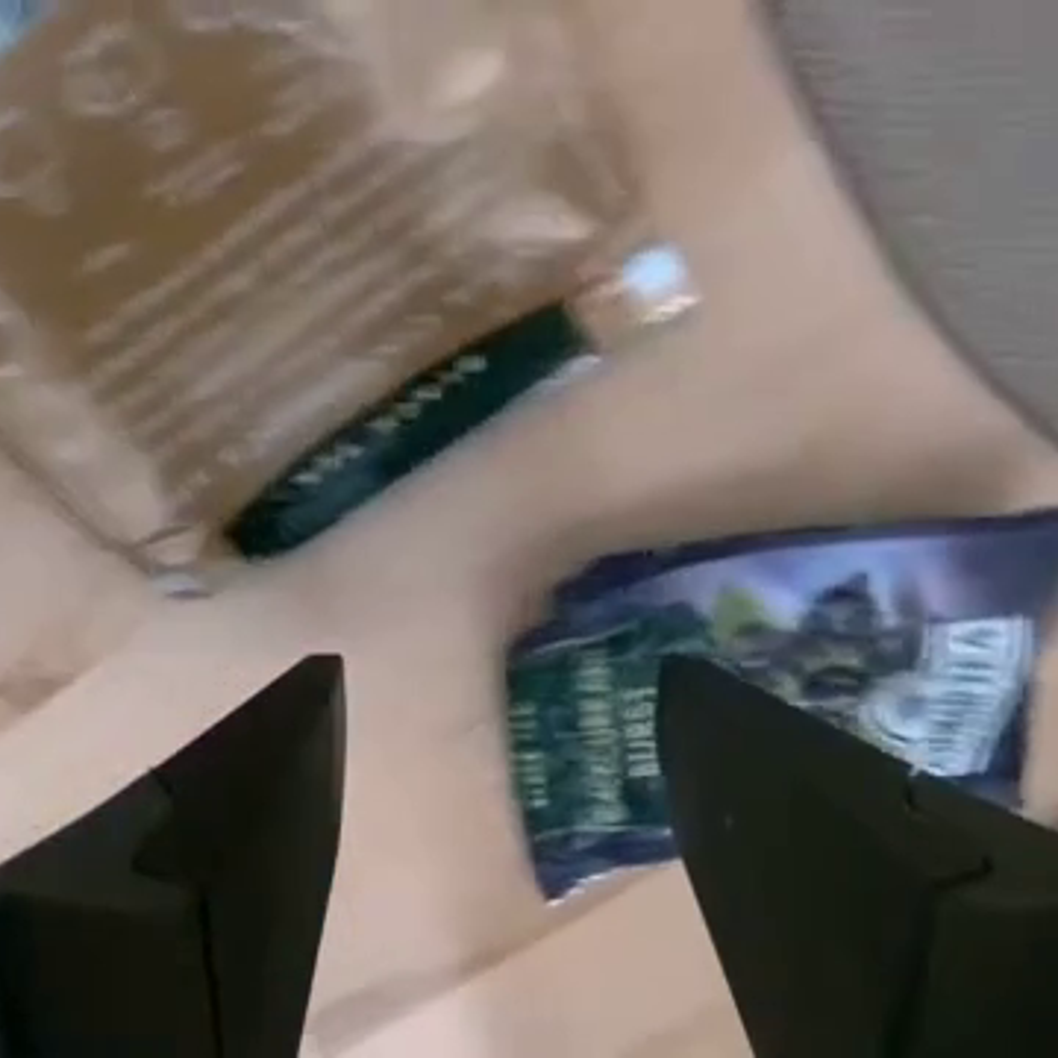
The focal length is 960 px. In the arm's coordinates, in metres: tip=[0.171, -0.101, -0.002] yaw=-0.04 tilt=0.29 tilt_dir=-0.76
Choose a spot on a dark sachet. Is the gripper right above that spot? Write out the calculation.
Dark sachet: pixel (877, 621)
Spot straight below the gripper: (499, 686)
Gap right in the picture ≈ 0.042 m
Gap up in the picture ≈ 0.010 m
Picture right, in the arm's axes = (cos(yaw), sin(yaw)) = (cos(-0.04), sin(-0.04)) = (0.999, -0.040)
Picture up, in the arm's axes = (-sin(yaw), cos(yaw)) = (0.040, 0.999)
Move = gap right × picture right + gap up × picture up = 0.042 × (0.999, -0.040) + 0.010 × (0.040, 0.999) = (0.042, 0.008) m
Target = tip + move = (0.171, -0.101) + (0.042, 0.008) = (0.213, -0.093) m
Distance to move = √(0.042² + 0.008²) = 0.043 m
Lined up (within 0.02 m)? 0.043 ≥ 0.02, so no
